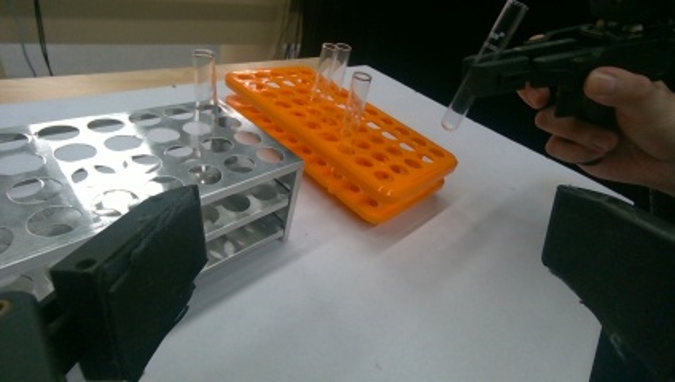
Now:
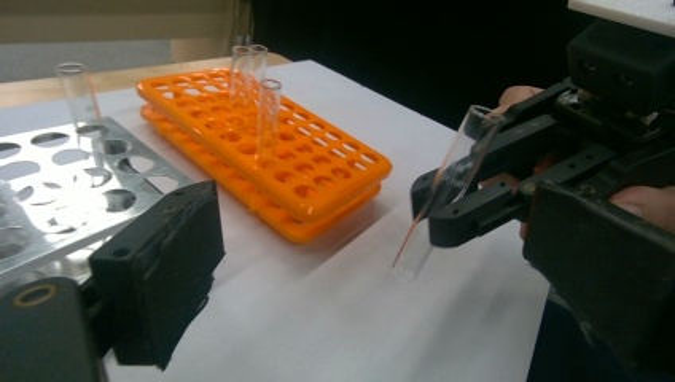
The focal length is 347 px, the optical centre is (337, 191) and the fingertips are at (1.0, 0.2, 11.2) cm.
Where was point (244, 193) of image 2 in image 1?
[322, 176]
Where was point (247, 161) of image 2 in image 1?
[330, 147]
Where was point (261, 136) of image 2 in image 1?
[342, 125]
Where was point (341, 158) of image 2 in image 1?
[411, 151]
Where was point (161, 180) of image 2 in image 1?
[260, 157]
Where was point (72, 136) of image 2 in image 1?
[194, 111]
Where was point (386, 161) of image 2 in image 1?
[452, 157]
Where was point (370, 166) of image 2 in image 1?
[437, 160]
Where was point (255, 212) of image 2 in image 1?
[333, 194]
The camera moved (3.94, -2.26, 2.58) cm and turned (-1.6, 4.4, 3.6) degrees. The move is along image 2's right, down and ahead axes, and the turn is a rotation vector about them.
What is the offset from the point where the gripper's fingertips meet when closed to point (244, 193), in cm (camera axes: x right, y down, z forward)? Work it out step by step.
In image 1: (322, 176)
Lens distortion: small
With the camera's turn undone = (322, 176) rotated by (1.6, -4.4, -3.6) degrees = (294, 168)
Shift in x = 294 - 244 = 50 px
Pixels from centre = 294 - 337 = -43 px
Depth = (focal length · move right - pixels from centre · move ahead) / shift = (347 · 3.94 - (-43) · 2.58) / 50 = (1367.18 - (-110.94)) / 50 = 1478.12 / 50 = 29.6 cm
Right of the camera = (x - centre x) · depth / focal length = (244 - 337) · 29.6 / 347 = -7.9 cm
Down from the camera = (y - centre y) · depth / focal length = (193 - 191) · 29.6 / 347 = 0.2 cm
Offset = (right, down, depth) - fingertips = (-7.9, 0.2, 29.6) - (1.0, 0.2, 11.2) = (-8.9, 0.0, 18.4) cm
Between the fingers? no
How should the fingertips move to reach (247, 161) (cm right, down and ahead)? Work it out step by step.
In image 1: (330, 147)
Lens distortion: small
With the camera's turn undone = (330, 147) rotated by (1.6, -4.4, -3.6) degrees = (300, 138)
Shift in x = 300 - 247 = 53 px
Pixels from centre = 300 - 337 = -37 px
Depth = (focal length · move right - pixels from centre · move ahead) / shift = (347 · 3.94 - (-37) · 2.58) / 53 = (1367.18 - (-95.46)) / 53 = 1462.64 / 53 = 27.6 cm
Right of the camera = (x - centre x) · depth / focal length = (247 - 337) · 27.6 / 347 = -7.2 cm
Down from the camera = (y - centre y) · depth / focal length = (161 - 191) · 27.6 / 347 = -2.4 cm
Offset = (right, down, depth) - fingertips = (-7.2, -2.4, 27.6) - (1.0, 0.2, 11.2) = (-8.2, -2.6, 16.4) cm
Between the fingers? no
